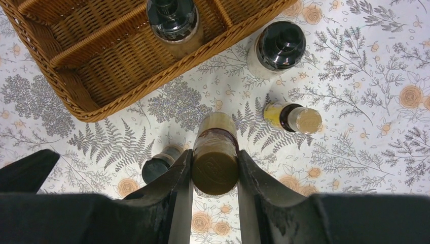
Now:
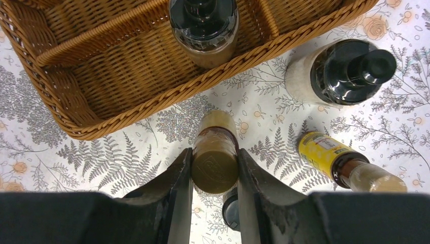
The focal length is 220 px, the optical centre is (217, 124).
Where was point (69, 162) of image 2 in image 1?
[78, 148]
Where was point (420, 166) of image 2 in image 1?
[364, 121]
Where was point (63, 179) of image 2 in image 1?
[74, 164]
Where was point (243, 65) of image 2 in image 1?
[208, 51]
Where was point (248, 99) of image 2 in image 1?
[220, 81]
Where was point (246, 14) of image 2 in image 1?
[210, 14]
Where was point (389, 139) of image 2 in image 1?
[336, 102]
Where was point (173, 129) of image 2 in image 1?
[161, 111]
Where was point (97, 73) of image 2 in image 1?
[96, 72]
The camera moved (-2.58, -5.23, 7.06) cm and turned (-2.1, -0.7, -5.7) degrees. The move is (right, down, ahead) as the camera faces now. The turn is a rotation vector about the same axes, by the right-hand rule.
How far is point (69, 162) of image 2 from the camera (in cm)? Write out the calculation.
Match in image 1: (78, 148)
Lens distortion: small
Corrected for the turn = (78, 148) rotated by (2.1, 0.7, 5.7) degrees = (81, 126)
Disparity in y = 126 - 162 = -36 px
Pixels from centre = 126 - 124 = 2 px
Depth = (focal length * move down - pixels from centre * move ahead) / disparity = (220 * (-5.23) - 2 * 7.06) / (-36) = (-1150.6 - 14.12) / (-36) = -1164.72 / (-36) = 32.4 cm
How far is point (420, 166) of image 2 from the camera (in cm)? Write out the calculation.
Match in image 1: (364, 121)
Lens distortion: small
Corrected for the turn = (364, 121) rotated by (2.1, 0.7, 5.7) degrees = (368, 128)
Disparity in x = 368 - 420 = -52 px
Pixels from centre = 368 - 217 = 151 px
Depth = (focal length * move right - pixels from centre * move ahead) / disparity = (220 * (-2.58) - 151 * 7.06) / (-52) = (-567.6 - 1066.06) / (-52) = -1633.66 / (-52) = 31.4 cm
